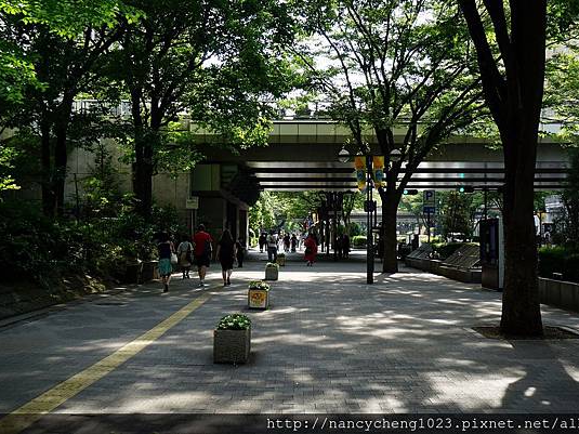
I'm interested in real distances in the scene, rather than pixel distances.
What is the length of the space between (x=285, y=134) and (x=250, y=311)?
1912 centimetres

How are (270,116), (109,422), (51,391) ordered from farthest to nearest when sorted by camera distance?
1. (270,116)
2. (51,391)
3. (109,422)

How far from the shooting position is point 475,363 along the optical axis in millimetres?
7139

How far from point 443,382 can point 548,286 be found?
8.39 metres

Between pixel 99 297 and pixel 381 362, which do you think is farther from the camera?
pixel 99 297

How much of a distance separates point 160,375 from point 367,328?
4.17 meters

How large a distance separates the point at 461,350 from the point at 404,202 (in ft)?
233

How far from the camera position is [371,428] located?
15.6ft

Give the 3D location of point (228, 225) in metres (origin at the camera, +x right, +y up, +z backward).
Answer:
(-3.93, -0.56, -38.70)

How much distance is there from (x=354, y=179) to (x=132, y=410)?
3633cm

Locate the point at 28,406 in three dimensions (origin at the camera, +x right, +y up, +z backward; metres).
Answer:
(-2.31, -1.67, -5.27)

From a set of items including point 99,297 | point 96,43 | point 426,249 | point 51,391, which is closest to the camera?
point 51,391

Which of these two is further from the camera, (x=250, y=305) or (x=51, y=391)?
(x=250, y=305)

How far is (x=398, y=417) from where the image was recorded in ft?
16.5

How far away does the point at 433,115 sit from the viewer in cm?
2335

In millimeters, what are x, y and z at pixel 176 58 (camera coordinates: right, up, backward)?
(-3579, 5024, -18984)

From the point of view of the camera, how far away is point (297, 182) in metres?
46.1

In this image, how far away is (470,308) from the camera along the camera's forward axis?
40.5ft

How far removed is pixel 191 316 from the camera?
1102cm

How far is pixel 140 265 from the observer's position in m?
18.2

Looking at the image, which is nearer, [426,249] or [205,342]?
[205,342]

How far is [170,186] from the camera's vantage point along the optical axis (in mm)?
32034

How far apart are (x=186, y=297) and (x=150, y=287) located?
122 inches
